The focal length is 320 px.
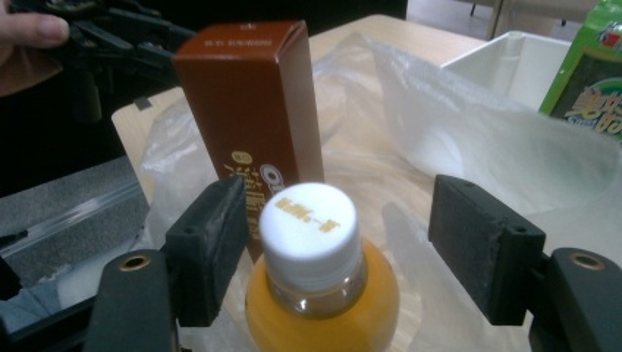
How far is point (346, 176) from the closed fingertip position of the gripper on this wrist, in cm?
23.1

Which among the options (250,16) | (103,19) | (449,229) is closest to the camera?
(449,229)

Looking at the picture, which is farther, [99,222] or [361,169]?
[99,222]

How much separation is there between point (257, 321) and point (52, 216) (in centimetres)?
154.7

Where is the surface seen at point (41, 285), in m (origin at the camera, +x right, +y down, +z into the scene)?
(-0.308, 0.124, 0.362)

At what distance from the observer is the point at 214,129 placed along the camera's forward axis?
16.6 cm

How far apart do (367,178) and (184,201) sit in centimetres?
18.5

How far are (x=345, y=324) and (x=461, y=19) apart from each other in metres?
2.757

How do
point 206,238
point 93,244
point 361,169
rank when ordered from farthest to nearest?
point 93,244
point 361,169
point 206,238

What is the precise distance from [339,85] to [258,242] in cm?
14.4

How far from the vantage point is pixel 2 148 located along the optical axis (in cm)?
111.0

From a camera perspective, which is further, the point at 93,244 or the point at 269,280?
the point at 93,244

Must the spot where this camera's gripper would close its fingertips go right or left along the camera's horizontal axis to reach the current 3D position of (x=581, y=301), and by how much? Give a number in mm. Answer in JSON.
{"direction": "right", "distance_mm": 37}

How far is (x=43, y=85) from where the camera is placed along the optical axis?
1.063 m

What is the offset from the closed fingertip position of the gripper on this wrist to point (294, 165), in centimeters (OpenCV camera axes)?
(-1.8, -1.3, 5.6)

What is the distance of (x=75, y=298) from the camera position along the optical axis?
1.110 feet

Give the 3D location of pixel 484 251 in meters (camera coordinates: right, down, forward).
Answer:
(0.042, 0.018, 0.076)

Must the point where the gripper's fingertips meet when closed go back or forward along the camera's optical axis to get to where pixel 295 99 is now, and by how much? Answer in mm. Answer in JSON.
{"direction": "forward", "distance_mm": 43}

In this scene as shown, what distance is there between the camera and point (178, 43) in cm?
27.5

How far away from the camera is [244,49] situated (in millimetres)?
139

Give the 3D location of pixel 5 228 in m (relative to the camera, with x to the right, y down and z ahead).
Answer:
(-1.196, 0.201, 1.239)

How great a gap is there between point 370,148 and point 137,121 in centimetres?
36.3

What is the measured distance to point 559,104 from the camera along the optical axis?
28.3 cm

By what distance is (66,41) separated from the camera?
8.62 inches

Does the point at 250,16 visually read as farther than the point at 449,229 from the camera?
Yes

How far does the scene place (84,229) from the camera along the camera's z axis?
1.203 meters

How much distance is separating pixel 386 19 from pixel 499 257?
0.729m
